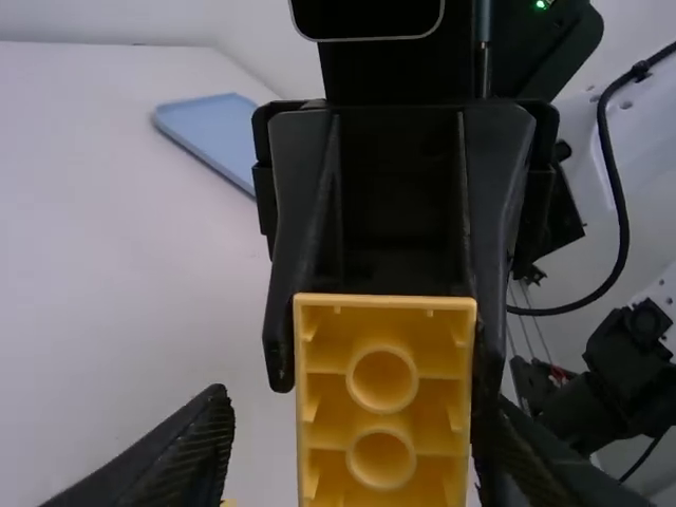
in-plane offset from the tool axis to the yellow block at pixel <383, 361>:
0.3 in to the right; 0.8 in up.
